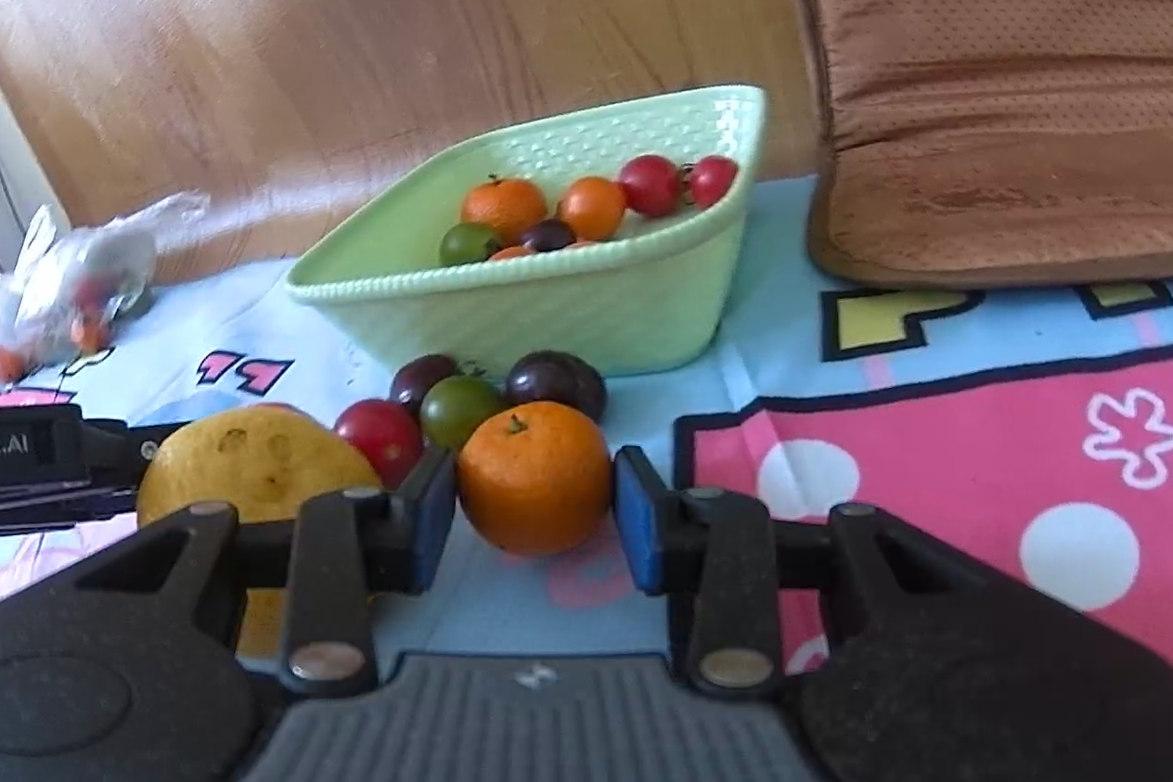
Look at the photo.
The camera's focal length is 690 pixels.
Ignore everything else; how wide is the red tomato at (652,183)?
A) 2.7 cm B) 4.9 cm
A
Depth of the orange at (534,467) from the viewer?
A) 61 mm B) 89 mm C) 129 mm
C
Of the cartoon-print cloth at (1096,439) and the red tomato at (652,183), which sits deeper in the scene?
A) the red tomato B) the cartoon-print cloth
A
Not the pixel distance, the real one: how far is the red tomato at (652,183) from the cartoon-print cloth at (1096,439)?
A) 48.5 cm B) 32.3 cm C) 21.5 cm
C
